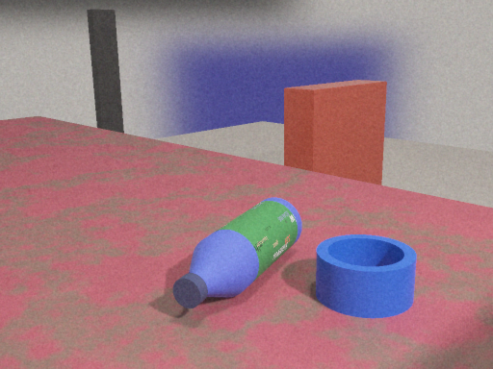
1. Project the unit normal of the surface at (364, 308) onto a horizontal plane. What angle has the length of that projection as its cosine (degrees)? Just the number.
0
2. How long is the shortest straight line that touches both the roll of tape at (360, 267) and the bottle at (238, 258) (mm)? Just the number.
49
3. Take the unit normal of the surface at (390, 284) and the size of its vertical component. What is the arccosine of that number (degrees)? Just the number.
90
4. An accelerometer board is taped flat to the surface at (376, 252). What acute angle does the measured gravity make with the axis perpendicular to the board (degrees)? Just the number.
90
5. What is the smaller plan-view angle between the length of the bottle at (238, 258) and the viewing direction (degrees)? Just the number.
26
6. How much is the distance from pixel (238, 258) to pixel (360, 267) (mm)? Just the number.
118
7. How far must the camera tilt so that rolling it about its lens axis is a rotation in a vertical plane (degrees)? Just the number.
15
